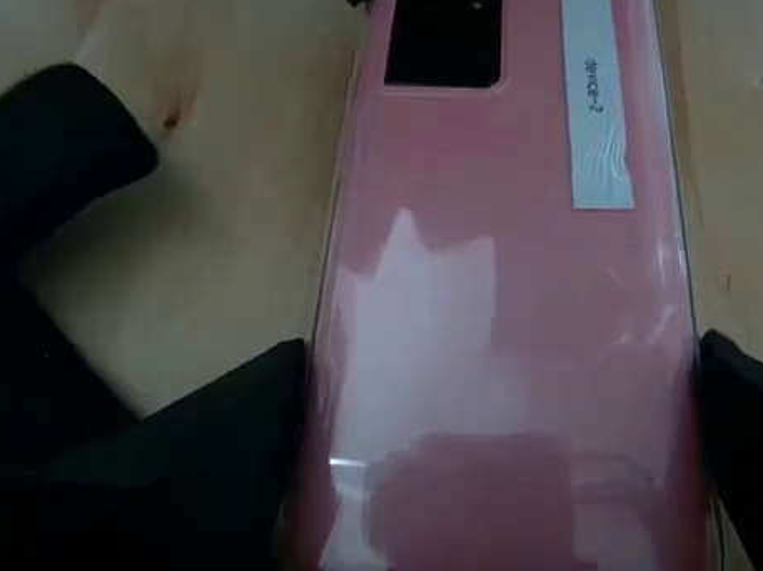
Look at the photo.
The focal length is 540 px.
Query: Which one's nearer to the gripper jaws — the pink case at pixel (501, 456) or the small grey label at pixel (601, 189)? Answer in JSON.
Result: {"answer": "pink case"}
